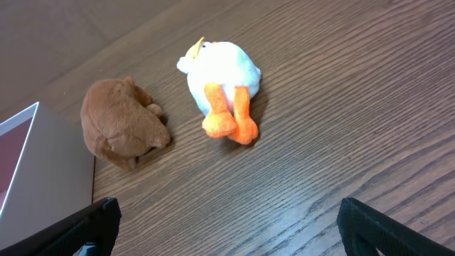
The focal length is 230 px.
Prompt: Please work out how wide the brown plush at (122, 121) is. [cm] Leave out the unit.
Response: 10.2

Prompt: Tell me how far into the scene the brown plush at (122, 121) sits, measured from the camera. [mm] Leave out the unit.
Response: 243

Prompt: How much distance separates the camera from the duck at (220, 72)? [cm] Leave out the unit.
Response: 22.7

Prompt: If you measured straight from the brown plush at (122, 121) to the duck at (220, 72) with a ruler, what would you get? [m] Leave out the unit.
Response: 0.115

